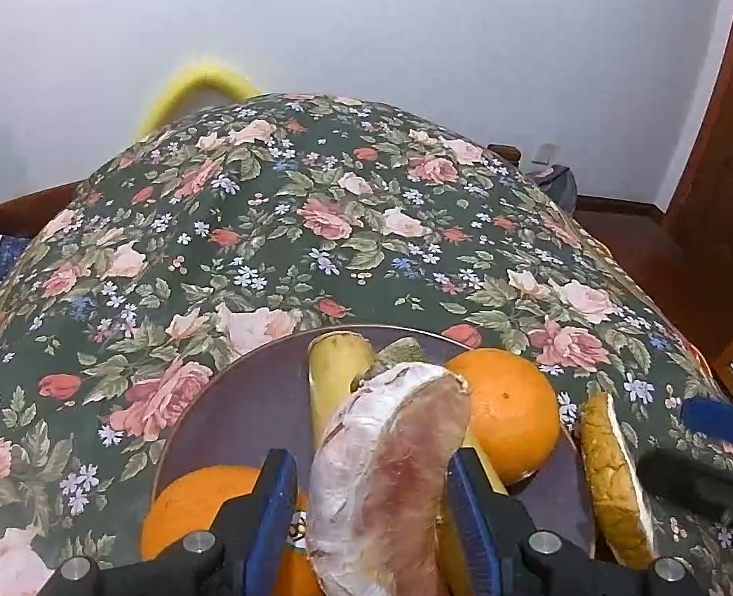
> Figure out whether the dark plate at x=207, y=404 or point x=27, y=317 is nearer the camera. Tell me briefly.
Looks like the dark plate at x=207, y=404.
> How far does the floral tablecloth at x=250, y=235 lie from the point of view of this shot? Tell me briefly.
Depth: 34.2 centimeters.
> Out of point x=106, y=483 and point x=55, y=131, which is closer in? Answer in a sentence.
That's point x=106, y=483.
